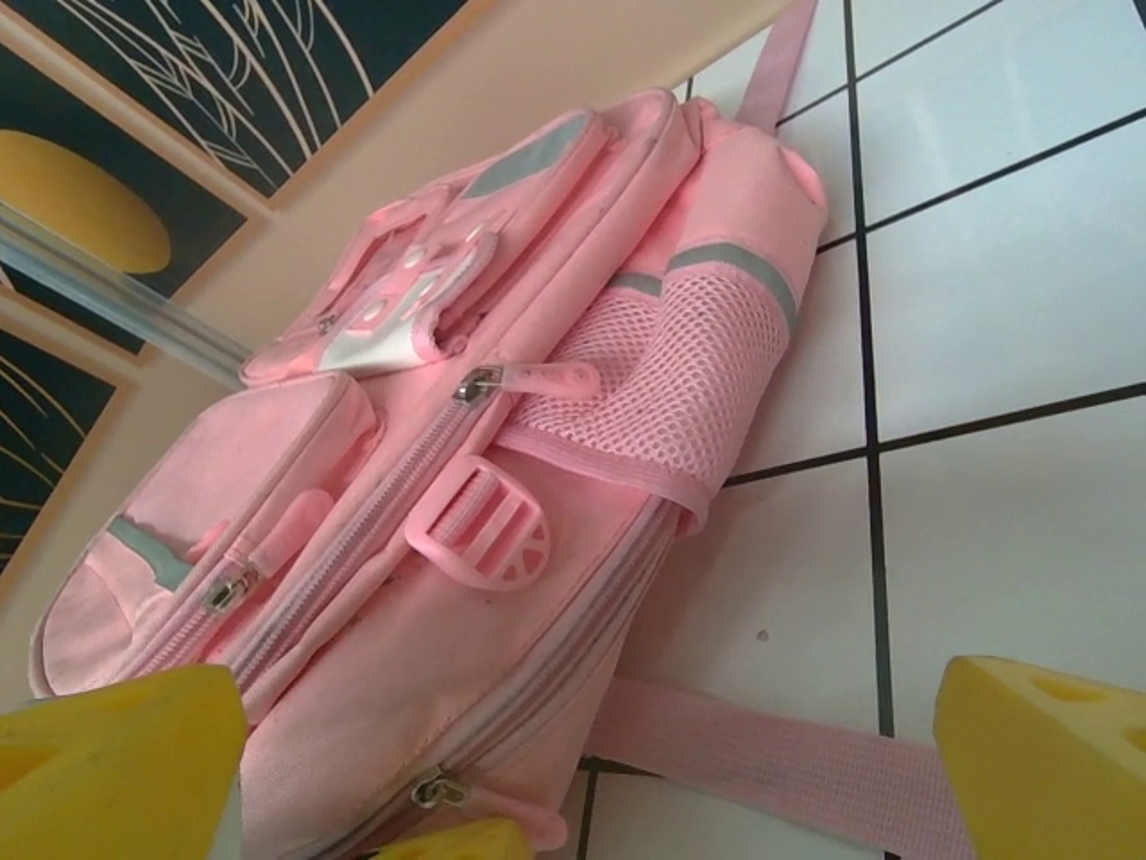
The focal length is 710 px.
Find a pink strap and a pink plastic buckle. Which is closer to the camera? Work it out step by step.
Pink strap: pixel (869, 789), depth: about 18.1 cm
Pink plastic buckle: pixel (475, 524), depth: about 20.8 cm
Comparison: 18.1 < 20.8
Answer: pink strap
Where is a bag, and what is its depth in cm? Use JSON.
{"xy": [416, 533], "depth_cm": 20.1}
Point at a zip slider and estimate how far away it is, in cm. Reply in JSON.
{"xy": [305, 515], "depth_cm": 22.3}
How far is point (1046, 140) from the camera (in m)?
0.240
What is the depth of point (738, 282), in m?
0.226
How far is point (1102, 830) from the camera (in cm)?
6.5
